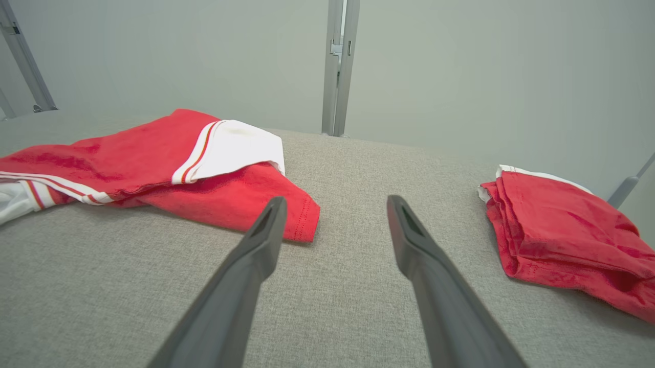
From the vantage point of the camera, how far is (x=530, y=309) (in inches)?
7.97

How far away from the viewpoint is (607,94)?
2.106 ft

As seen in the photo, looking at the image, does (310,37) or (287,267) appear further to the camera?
(310,37)

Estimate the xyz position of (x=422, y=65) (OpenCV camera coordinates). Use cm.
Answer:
(25.6, -31.3, 67.3)

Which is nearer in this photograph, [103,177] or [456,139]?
[103,177]

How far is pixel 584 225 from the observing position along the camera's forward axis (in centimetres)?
23.3

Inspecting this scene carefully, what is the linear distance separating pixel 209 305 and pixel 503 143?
0.903 metres

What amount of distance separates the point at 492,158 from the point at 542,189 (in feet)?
1.867

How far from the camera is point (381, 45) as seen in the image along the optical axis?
2.165ft

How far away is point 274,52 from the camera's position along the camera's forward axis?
69.8 cm

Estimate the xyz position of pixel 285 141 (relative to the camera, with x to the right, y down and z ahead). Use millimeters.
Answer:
(-70, -69, 428)

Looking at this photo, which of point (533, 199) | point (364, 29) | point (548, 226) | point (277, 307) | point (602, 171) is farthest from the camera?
point (602, 171)

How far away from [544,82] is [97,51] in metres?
1.298

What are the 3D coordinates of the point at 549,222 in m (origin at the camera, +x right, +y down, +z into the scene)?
(0.213, 0.039, 0.235)

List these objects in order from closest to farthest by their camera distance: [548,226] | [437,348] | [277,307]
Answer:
[437,348], [277,307], [548,226]

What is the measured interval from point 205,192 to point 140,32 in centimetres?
75.5

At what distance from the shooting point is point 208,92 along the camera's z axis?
780 millimetres

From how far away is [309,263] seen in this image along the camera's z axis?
0.728ft

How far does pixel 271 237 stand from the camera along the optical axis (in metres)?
0.086

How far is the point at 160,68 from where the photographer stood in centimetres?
75.6

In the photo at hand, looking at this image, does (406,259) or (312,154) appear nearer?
(406,259)

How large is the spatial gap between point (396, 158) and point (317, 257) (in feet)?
0.799

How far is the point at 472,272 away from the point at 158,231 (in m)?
0.296
